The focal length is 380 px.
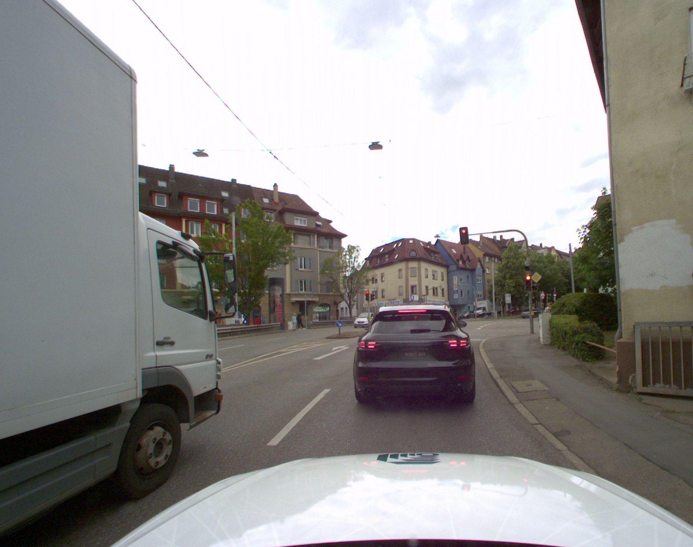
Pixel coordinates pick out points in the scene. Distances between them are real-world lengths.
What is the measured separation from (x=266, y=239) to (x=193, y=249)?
90.4 ft

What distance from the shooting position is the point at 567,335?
8806mm

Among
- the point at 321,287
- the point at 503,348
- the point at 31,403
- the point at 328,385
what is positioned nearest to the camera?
the point at 31,403

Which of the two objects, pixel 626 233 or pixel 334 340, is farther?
pixel 334 340

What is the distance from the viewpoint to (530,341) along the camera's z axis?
13189 mm

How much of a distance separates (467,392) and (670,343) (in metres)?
3.25

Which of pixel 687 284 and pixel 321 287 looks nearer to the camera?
pixel 687 284

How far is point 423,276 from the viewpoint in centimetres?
6925

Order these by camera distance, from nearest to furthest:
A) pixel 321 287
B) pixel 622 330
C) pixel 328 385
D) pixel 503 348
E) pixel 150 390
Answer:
pixel 150 390
pixel 622 330
pixel 328 385
pixel 503 348
pixel 321 287

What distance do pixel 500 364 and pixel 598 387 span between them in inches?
119

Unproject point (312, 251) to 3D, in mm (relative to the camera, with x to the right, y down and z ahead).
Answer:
(-4497, -2988, 57187)

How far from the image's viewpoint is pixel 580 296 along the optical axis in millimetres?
14383

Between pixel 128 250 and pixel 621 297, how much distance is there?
6750mm

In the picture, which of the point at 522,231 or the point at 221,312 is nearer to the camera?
the point at 221,312

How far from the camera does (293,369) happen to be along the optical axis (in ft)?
32.9

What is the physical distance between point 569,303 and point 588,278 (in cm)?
188

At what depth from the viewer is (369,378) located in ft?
18.3

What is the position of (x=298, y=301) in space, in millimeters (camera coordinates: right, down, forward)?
(-6503, 4079, 55760)

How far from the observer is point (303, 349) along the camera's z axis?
606 inches

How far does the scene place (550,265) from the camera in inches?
2732

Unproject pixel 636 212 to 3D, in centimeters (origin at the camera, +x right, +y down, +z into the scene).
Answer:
(477, -101, 572)

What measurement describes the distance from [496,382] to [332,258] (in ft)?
153

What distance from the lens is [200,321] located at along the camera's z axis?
4375mm
